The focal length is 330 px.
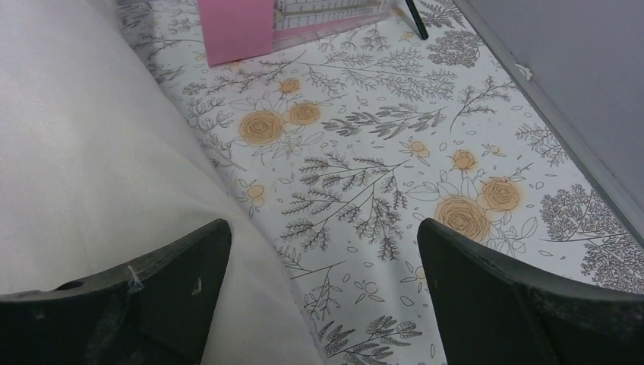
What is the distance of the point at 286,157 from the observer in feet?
0.898

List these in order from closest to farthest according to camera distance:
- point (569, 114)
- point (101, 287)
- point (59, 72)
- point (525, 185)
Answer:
point (101, 287) → point (59, 72) → point (525, 185) → point (569, 114)

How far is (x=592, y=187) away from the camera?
256 mm

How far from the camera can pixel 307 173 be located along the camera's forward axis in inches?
10.43

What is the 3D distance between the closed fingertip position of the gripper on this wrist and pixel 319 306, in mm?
87

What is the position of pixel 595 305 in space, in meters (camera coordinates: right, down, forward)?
(0.043, 0.019, 0.052)

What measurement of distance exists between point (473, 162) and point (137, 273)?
25.3 cm

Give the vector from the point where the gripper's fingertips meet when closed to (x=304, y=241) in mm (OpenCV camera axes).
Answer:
(-14, 21, 87)

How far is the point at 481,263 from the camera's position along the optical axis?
0.298 feet

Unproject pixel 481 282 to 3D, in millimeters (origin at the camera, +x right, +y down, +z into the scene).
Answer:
(43, 26, 90)

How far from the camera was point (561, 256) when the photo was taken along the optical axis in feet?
0.743

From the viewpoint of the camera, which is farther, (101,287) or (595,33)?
(595,33)

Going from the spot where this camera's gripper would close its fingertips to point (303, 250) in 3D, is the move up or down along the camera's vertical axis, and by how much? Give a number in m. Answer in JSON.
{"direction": "down", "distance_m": 0.027}

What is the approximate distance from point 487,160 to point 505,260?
19.7 centimetres

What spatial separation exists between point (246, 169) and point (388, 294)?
14.5 centimetres

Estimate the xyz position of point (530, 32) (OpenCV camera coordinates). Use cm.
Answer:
(22.6, -16.9, 35.8)

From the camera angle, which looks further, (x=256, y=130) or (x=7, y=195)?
(x=256, y=130)

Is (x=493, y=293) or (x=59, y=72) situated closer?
(x=493, y=293)

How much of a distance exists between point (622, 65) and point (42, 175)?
1.381 ft

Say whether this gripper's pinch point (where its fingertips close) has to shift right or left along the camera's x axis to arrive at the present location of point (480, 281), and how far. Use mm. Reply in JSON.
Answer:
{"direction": "right", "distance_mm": 43}

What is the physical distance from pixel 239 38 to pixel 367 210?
0.203 metres

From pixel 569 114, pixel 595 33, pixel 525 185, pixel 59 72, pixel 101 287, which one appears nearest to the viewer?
pixel 101 287

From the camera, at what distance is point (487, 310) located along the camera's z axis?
8.6 cm

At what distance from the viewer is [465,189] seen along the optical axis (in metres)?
0.255

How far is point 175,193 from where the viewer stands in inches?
6.30

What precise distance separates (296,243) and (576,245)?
0.199 metres

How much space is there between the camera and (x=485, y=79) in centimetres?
31.6
